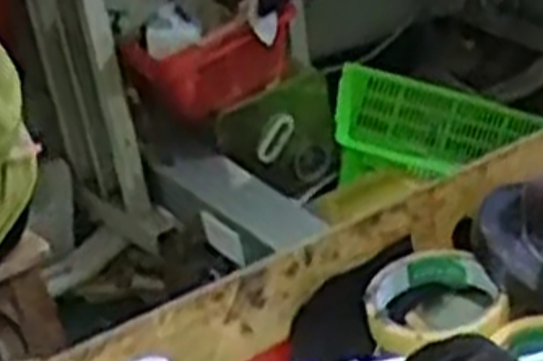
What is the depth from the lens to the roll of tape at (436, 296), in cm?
72.4
